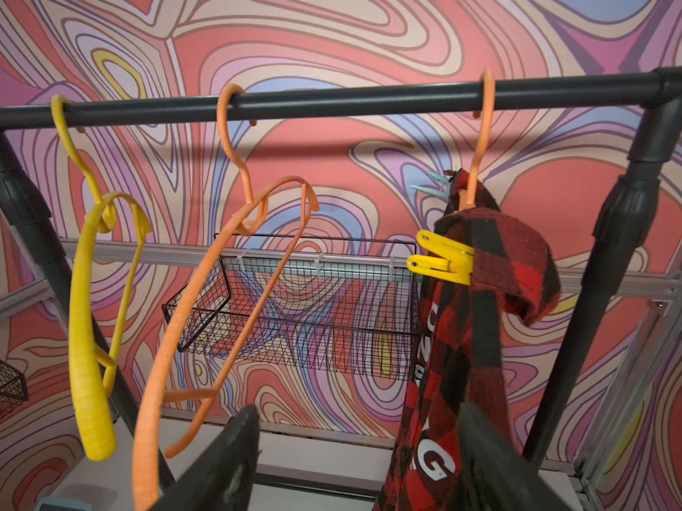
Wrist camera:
How far does the rail sit to either side of the jaws? Tell me briefly.
I'd say 0.3 centimetres left.
What is the depth gap between the gripper fingertips and the rail, along the approach direction only? Tell me briefly.
About 18.6 centimetres, forward only.
sideways and vertical correction to aim the gripper at the yellow clothespin? Tell me briefly.
Slide 4.3 centimetres right and 0.9 centimetres up.
In the wrist-mounted camera's picture, how far above or below the tool's aim does the rail appear? Tell me briefly.
Shift 8.9 centimetres up to line up.
Forward distance along the approach axis, fingertips to the yellow clothespin? Tell me briefly.
About 9.2 centimetres along the axis.
